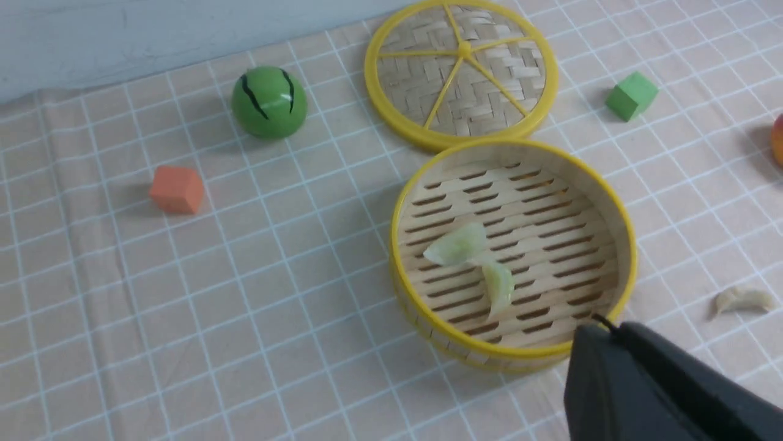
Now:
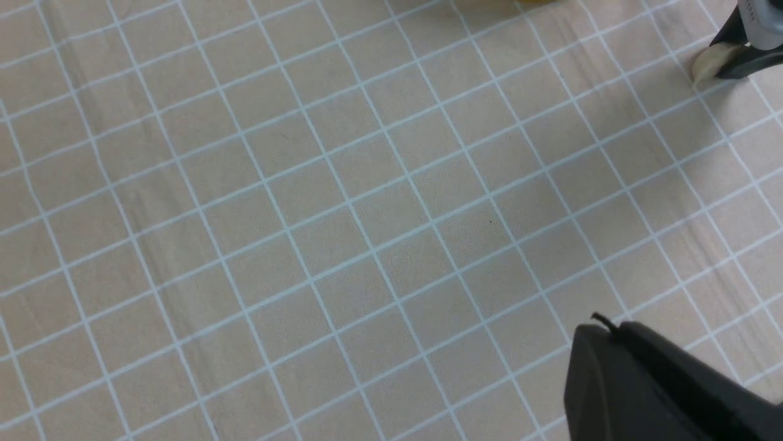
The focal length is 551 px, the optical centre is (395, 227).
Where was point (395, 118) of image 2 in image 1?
out of view
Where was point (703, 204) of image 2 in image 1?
out of view
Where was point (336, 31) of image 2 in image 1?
[341, 400]
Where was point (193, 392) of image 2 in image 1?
out of view
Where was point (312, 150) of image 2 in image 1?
out of view
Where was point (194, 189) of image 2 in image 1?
out of view
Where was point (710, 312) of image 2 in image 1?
out of view
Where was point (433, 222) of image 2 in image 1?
out of view
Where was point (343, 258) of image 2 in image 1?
out of view
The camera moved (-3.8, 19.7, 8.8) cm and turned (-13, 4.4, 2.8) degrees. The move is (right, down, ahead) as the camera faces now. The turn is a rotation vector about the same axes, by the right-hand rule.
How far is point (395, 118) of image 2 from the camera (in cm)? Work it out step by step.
In image 1: out of view, so can't triangulate
Depth: about 42.1 cm
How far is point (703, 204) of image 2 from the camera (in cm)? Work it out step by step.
In image 1: out of view, so can't triangulate
Depth: about 43.0 cm
